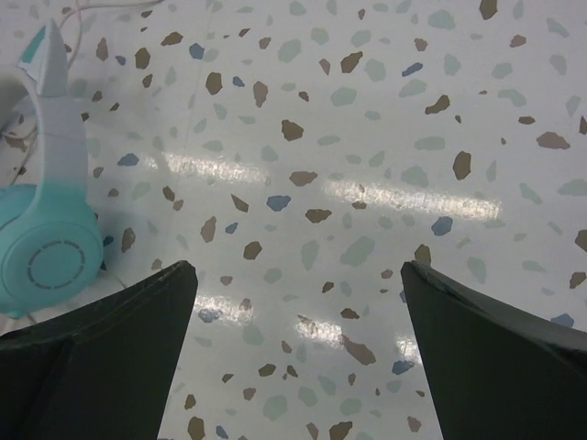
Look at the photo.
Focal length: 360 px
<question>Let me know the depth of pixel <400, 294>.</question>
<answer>Close to 25.8 cm.</answer>
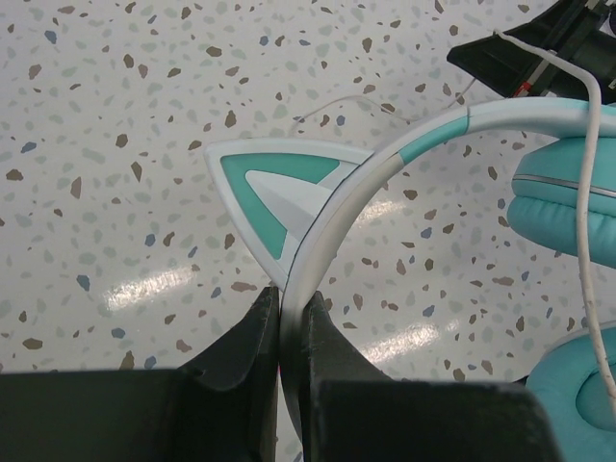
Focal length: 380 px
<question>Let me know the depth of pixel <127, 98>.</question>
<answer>Close to 48.6 cm.</answer>
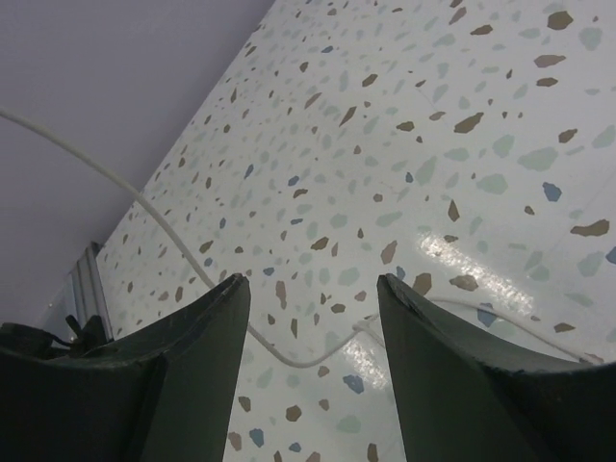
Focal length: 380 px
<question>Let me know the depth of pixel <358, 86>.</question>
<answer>Close to 41.3 cm.</answer>
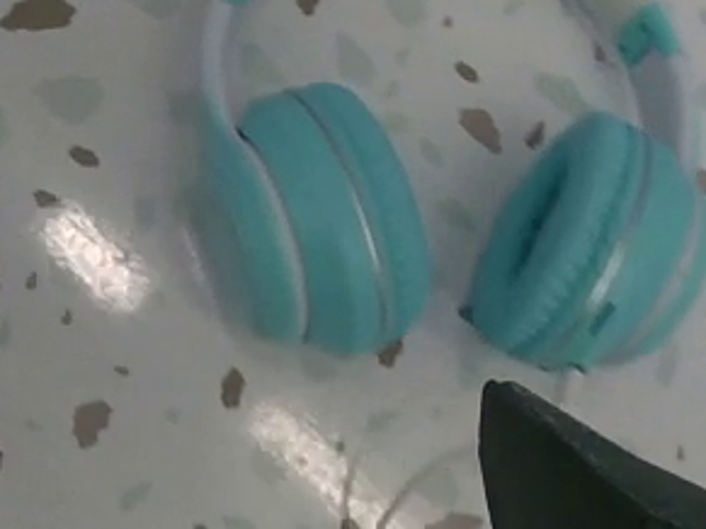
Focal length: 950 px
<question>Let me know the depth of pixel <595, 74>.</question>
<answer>Close to 38.1 cm.</answer>
